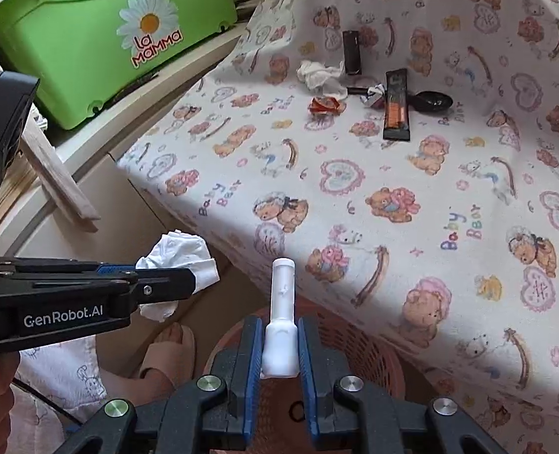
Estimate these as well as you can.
Estimate the distance between the camera and the surface at x=337, y=431. Report lengths in metres. Just the number.
0.059
how far is it the surface at x=145, y=37 to the surface at x=375, y=370
Report lengths in metres. Just the number.
0.597
What's the depth of the surface at x=111, y=158 in this frame? Report lengths in metres. Just the number.
0.385
Calculate the distance from the surface at x=277, y=177 to the surface at x=383, y=411. Report lengths in metres. Just the number.
0.182
Which sits closer to the camera, the surface at x=454, y=64 or the surface at x=375, y=370, in this frame?
surface at x=454, y=64
Distance between the surface at x=337, y=431 and the surface at x=454, y=64 please
Report lengths in metres. Just the number.
0.288
What is the distance between the camera and the surface at x=277, y=177? Report lengths in metres. Just the number.
0.222
Can you tell me whether the surface at x=145, y=37 or the surface at x=383, y=411 is closer to the camera?
surface at x=383, y=411
